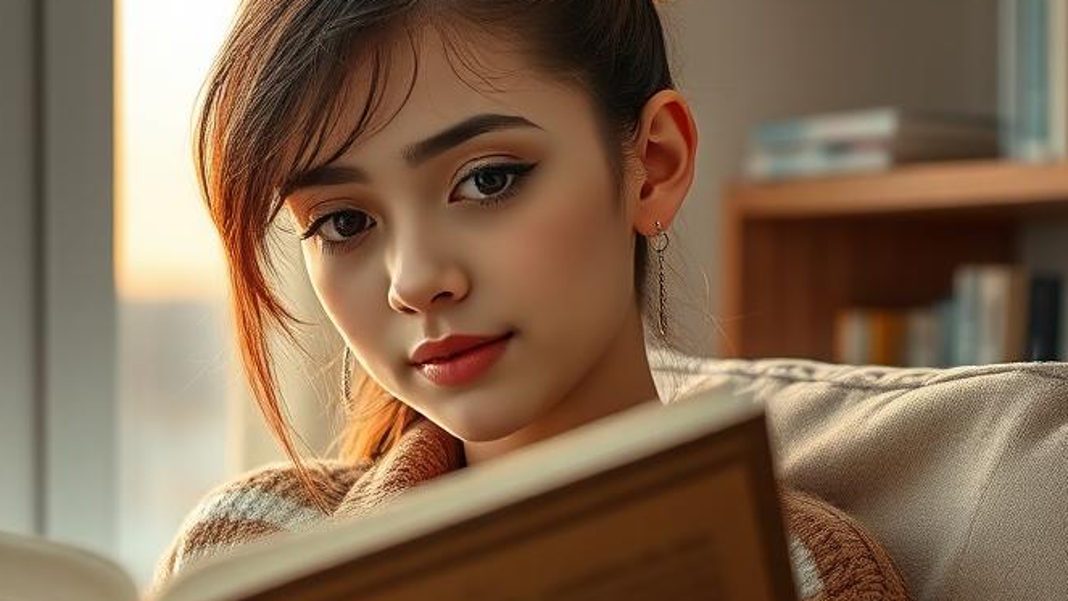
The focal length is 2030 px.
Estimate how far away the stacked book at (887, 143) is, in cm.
233.8
